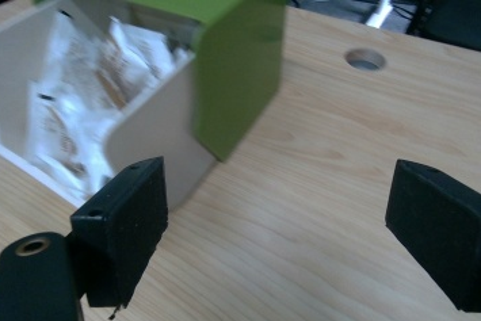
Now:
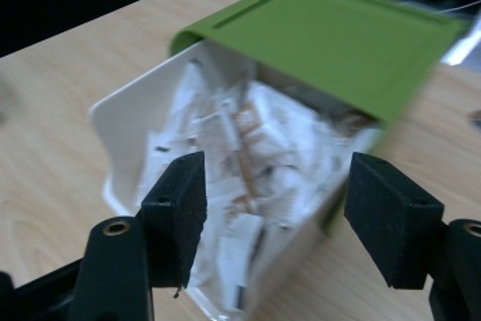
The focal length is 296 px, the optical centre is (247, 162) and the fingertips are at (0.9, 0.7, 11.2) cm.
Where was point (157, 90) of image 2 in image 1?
[29, 41]
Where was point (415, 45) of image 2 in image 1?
out of view
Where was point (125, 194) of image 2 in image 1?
[14, 143]
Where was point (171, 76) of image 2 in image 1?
[41, 27]
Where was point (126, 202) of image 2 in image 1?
[16, 149]
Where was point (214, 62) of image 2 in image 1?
[86, 15]
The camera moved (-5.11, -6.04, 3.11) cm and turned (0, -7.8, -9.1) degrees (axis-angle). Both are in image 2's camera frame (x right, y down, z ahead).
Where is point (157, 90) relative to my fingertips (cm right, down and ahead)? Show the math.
Same point in image 1: (29, 41)
Lens distortion: small
Corrected for the turn = (29, 41) rotated by (0, 7.8, 9.1) degrees = (105, 23)
Shift in y = 23 - 90 = -67 px
Pixels from centre = 23 - 162 = -139 px
Depth = (focal length * move down - pixels from centre * move ahead) / shift = (296 * (-6.04) - (-139) * 3.11) / (-67) = (-1787.84 - (-432.29)) / (-67) = -1355.55 / (-67) = 20.2 cm
Right of the camera = (x - centre x) * depth / focal length = (157 - 247) * 20.2 / 296 = -6.1 cm
Down from the camera = (y - centre y) * depth / focal length = (90 - 162) * 20.2 / 296 = -4.9 cm
Offset = (right, down, depth) - fingertips = (-6.1, -4.9, 20.2) - (0.9, 0.7, 11.2) = (-7.0, -5.6, 9.0) cm
Between the fingers? no
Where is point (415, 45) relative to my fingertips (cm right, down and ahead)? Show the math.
Same point in image 1: out of view, so can't triangulate
Depth by eye ≈ 18.1 cm
Right of the camera = (x - centre x) * depth / focal length = (415 - 247) * 18.1 / 296 = 10.3 cm
Down from the camera = (y - centre y) * depth / focal length = (45 - 162) * 18.1 / 296 = -7.2 cm
Offset = (right, down, depth) - fingertips = (10.3, -7.2, 18.1) - (0.9, 0.7, 11.2) = (9.4, -7.9, 6.9) cm
Between the fingers? no
